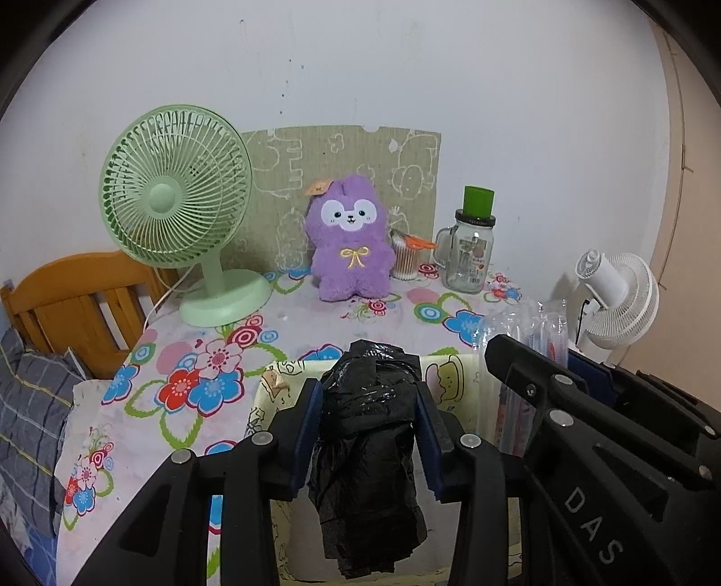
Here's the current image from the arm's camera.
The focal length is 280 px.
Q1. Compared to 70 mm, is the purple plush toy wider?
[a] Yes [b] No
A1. a

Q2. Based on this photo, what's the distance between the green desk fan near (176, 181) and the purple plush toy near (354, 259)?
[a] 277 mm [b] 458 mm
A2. a

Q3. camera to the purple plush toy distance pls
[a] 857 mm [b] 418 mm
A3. b

